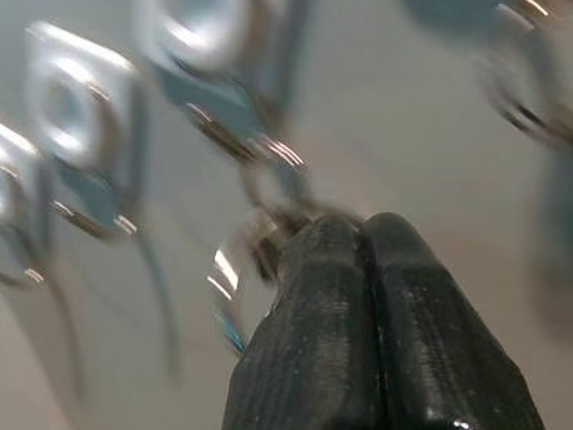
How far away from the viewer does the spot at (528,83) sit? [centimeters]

9.1

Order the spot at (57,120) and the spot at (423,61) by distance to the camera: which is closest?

spot at (423,61)

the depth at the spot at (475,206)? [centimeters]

10.4

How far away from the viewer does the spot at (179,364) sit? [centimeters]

18.1

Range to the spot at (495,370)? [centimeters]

6.2

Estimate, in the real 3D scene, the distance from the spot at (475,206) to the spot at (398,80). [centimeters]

2.8

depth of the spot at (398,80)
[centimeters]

10.6

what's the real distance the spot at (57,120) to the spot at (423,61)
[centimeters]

11.5

